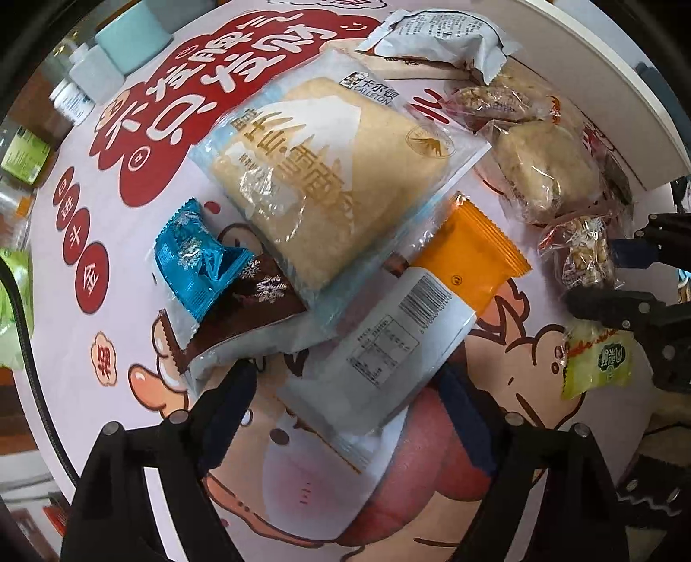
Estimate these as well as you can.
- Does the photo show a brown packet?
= Yes.
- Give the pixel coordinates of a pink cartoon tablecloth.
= (129, 407)
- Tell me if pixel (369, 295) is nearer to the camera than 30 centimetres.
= Yes.
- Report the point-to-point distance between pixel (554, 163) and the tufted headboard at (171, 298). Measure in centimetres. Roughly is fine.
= No tufted headboard visible.
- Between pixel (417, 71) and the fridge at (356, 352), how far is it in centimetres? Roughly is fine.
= Not in frame.
